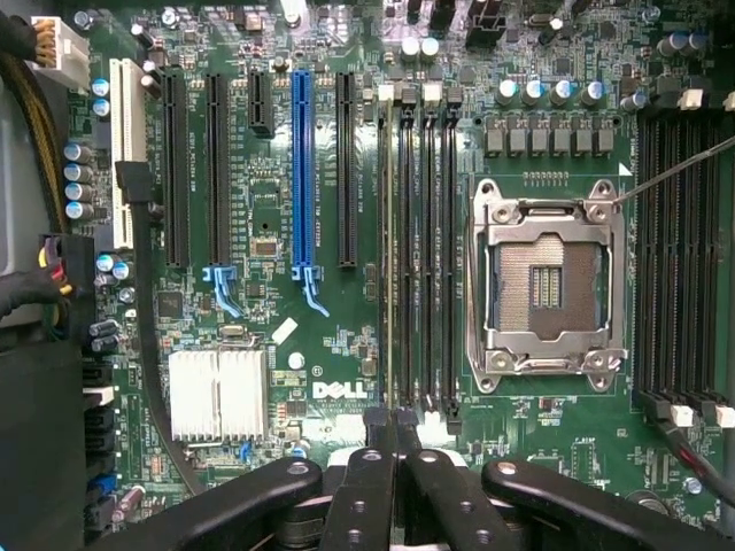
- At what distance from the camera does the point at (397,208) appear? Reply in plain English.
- It's 22 centimeters away.
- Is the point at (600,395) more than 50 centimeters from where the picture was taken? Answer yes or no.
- No.
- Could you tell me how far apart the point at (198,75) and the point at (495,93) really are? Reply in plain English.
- They're about 14 centimeters apart.
